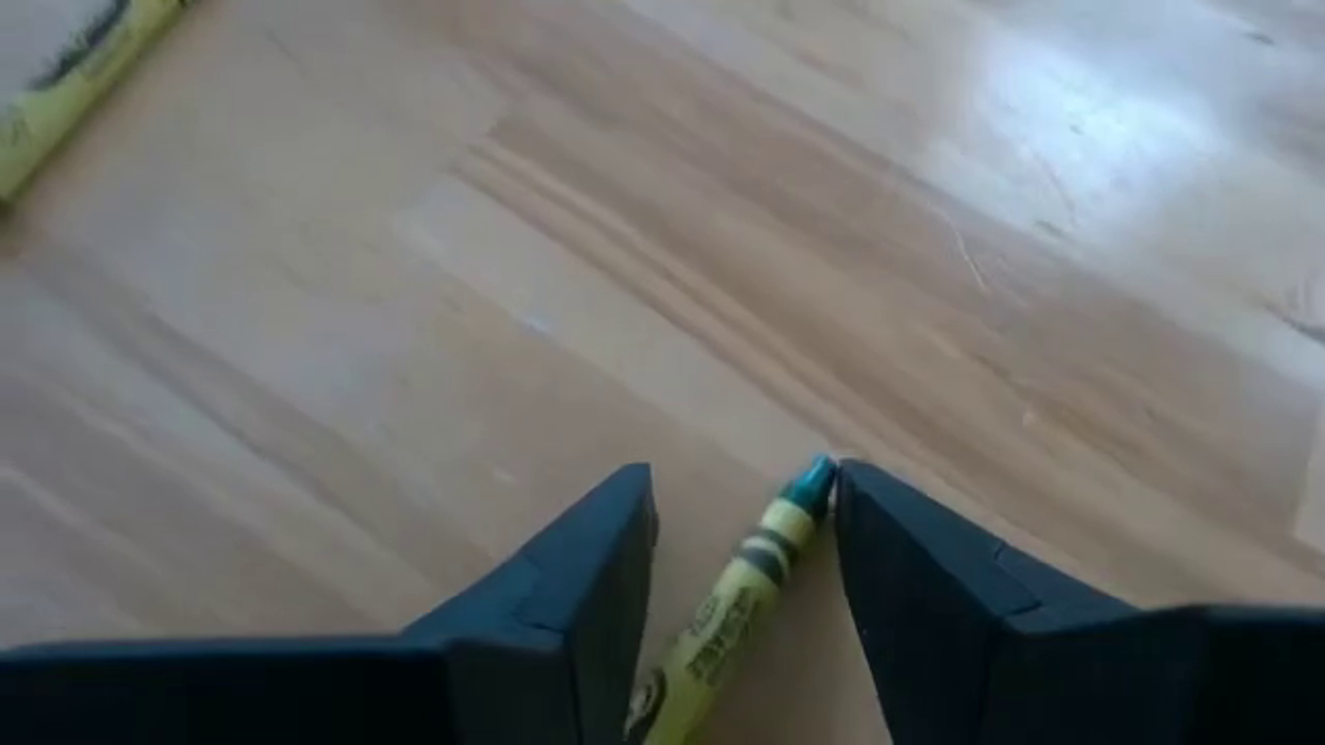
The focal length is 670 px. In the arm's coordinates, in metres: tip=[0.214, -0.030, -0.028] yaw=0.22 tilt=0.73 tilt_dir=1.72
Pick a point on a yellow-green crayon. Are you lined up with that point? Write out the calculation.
Yellow-green crayon: at (738, 590)
Where the gripper would land if it went straight down: (741, 492)
Gap right in the picture ≈ -0.003 m
Gap up in the picture ≈ -0.016 m
Picture right, in the arm's axes = (cos(yaw), sin(yaw)) = (cos(0.22), sin(0.22)) = (0.976, 0.218)
Picture up, in the arm's axes = (-sin(yaw), cos(yaw)) = (-0.218, 0.976)
Move = gap right × picture right + gap up × picture up = -0.003 × (0.976, 0.218) + (-0.016) × (-0.218, 0.976) = (0.001, -0.016) m
Goal = tip + move = (0.214, -0.030) + (0.001, -0.016) = (0.215, -0.046) m
Distance to move = √(0.001² + (-0.016)²) = 0.016 m
Lined up (within 0.02 m)? 0.016 < 0.02, so yes
